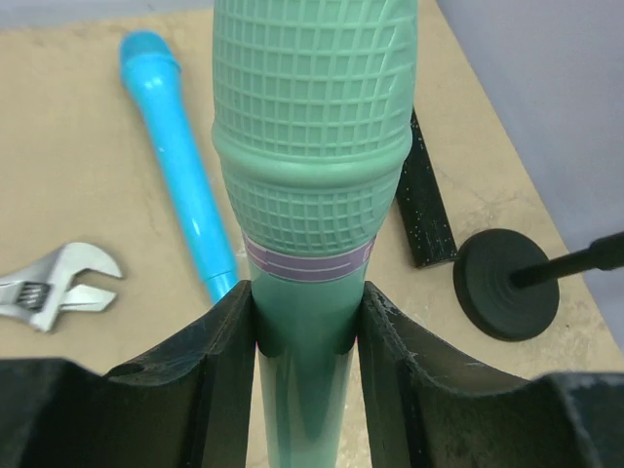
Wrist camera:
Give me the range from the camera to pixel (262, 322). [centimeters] It's roughly 11.7 cm from the lens.
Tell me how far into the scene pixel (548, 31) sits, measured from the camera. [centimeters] Its depth is about 42.6 cm.
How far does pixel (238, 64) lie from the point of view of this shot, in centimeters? The camera is 7.1 cm from pixel (238, 64).
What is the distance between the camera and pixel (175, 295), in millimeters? Pixel (175, 295) sits about 328 mm away.
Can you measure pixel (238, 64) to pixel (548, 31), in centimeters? About 46.8 cm apart.
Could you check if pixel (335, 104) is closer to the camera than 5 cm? No
